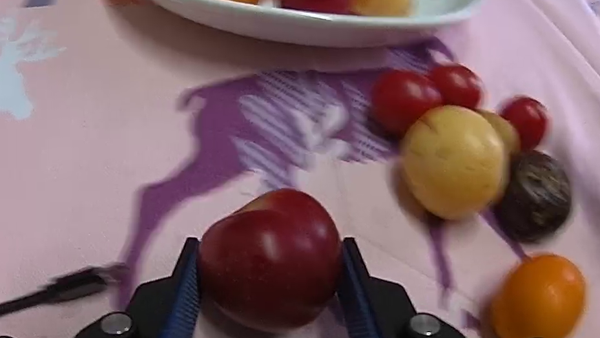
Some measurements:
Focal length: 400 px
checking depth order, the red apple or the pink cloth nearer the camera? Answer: the red apple
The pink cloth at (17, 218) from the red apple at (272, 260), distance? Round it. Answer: 4 inches
